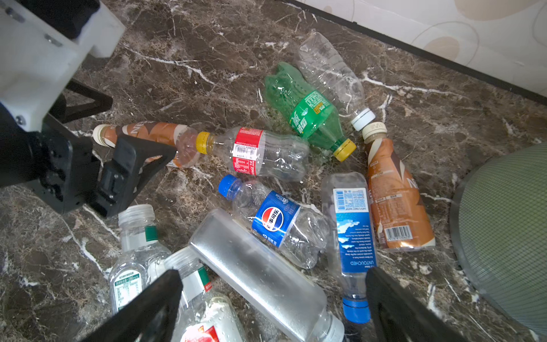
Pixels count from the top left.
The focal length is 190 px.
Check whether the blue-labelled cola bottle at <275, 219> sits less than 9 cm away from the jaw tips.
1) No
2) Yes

1

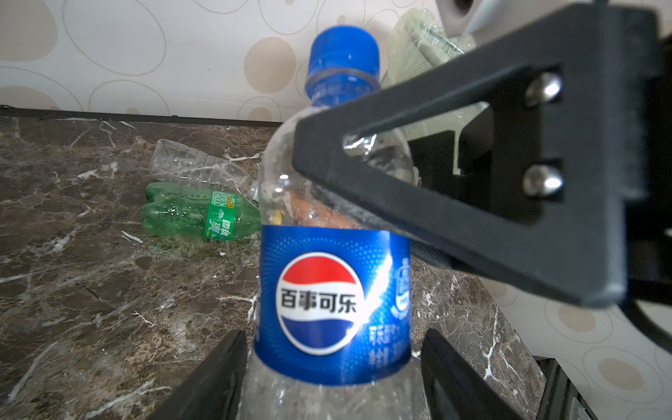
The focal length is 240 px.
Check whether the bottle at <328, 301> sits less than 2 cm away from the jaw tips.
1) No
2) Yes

1

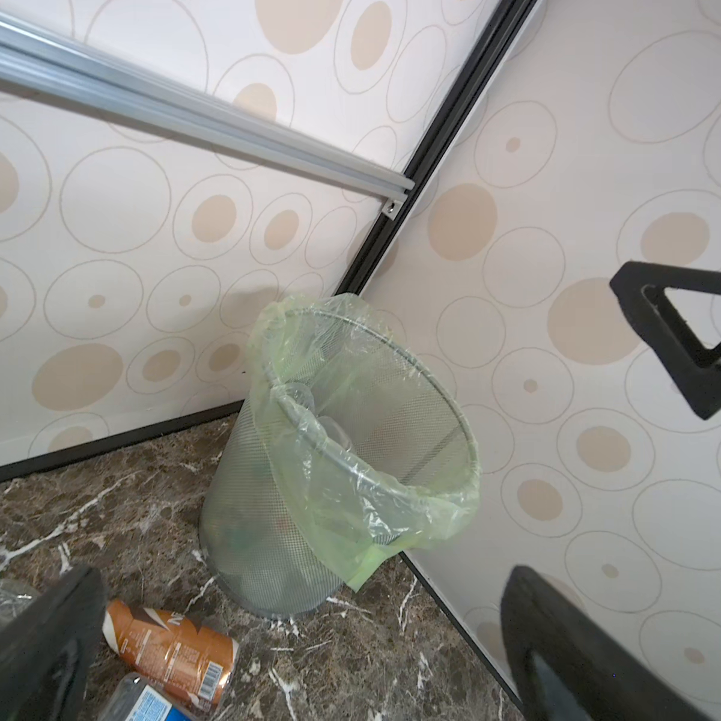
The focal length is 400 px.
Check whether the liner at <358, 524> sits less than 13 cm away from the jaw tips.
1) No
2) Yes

1

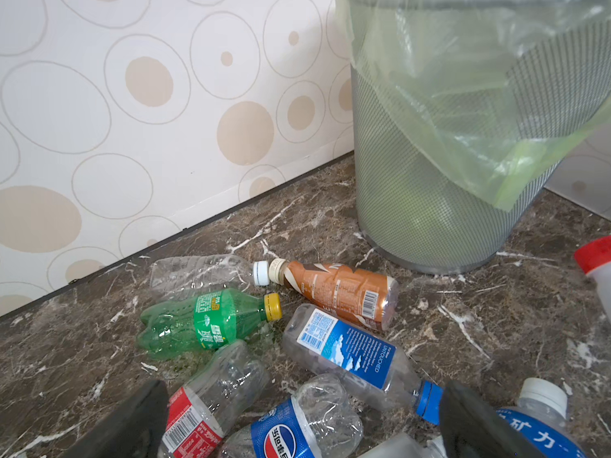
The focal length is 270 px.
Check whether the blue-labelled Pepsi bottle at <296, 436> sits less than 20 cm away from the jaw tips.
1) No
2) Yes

2

